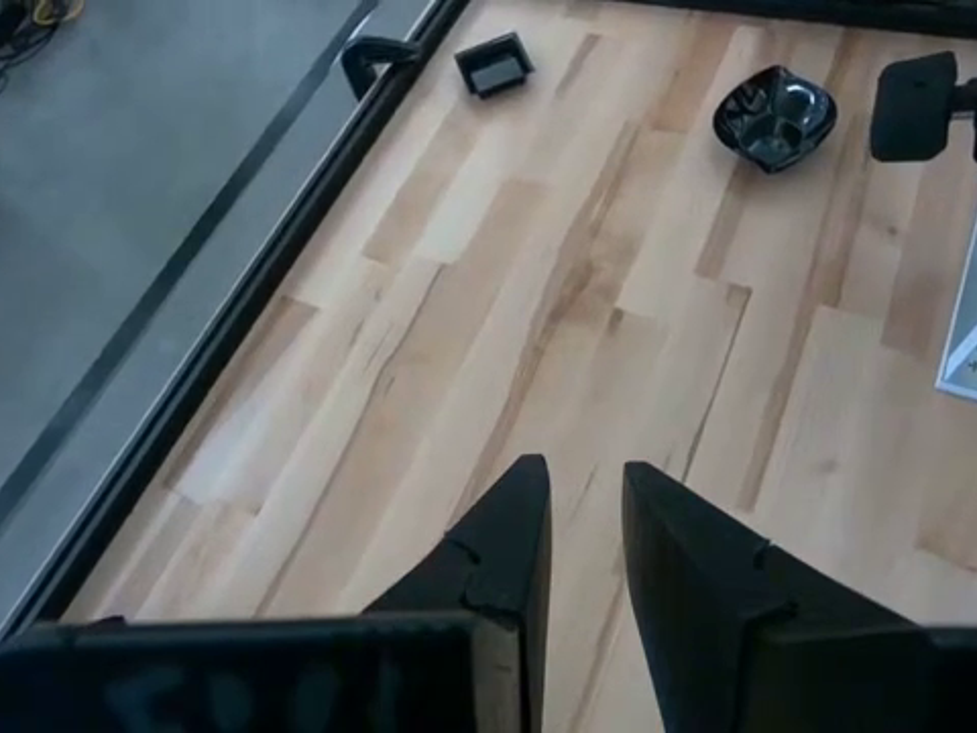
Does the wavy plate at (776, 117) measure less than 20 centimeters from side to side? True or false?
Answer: True.
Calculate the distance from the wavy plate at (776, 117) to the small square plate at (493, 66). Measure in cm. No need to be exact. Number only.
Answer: 26
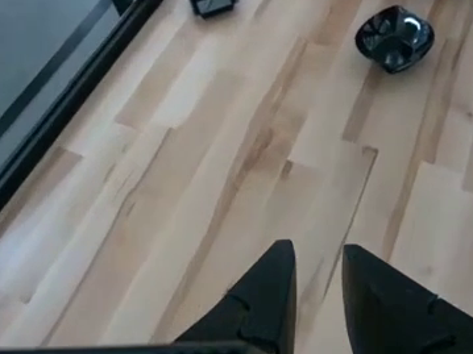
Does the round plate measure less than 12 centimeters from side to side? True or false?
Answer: True.
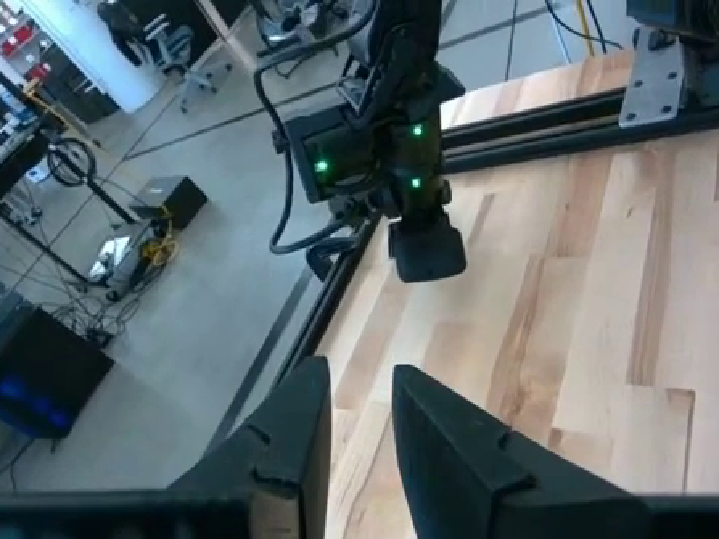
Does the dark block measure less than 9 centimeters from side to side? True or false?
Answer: True.
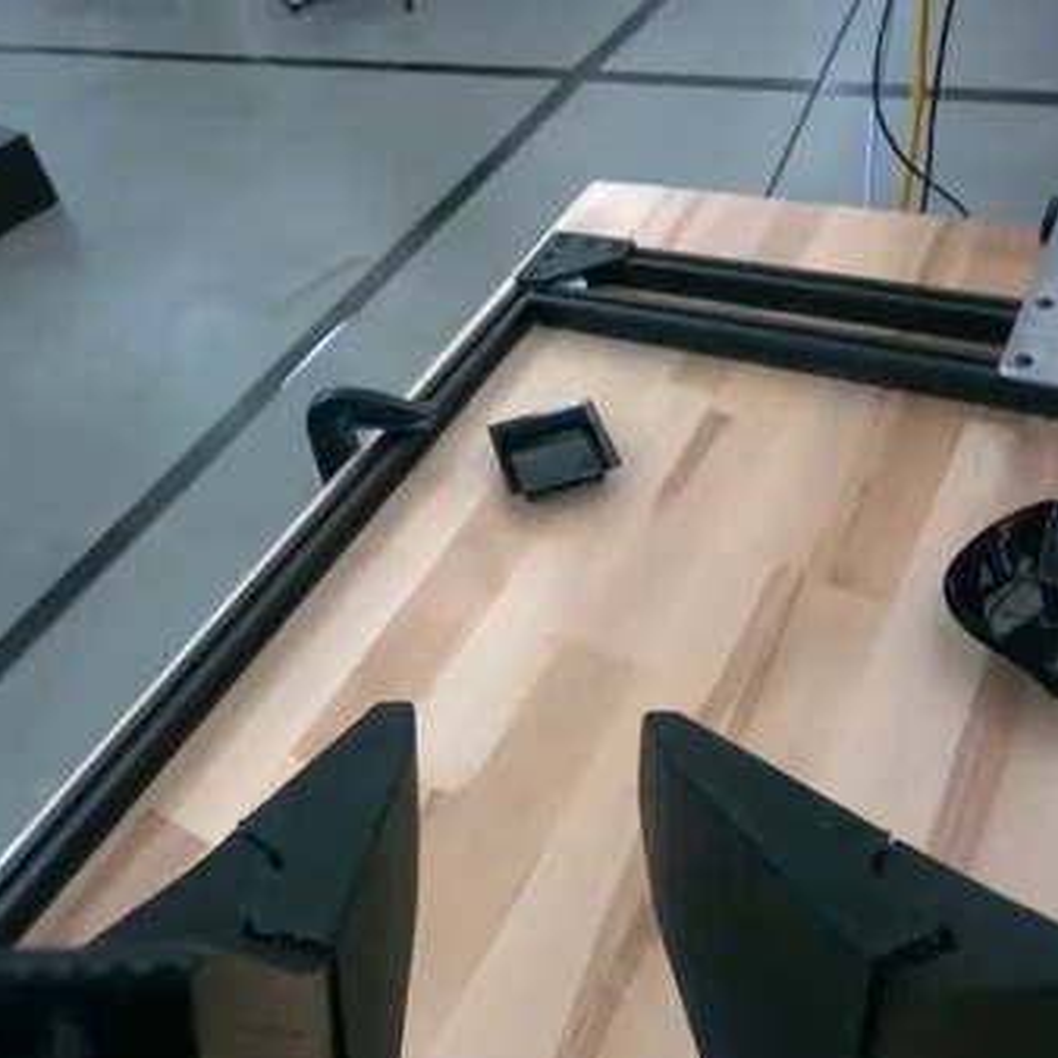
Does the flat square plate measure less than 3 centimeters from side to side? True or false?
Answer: False.
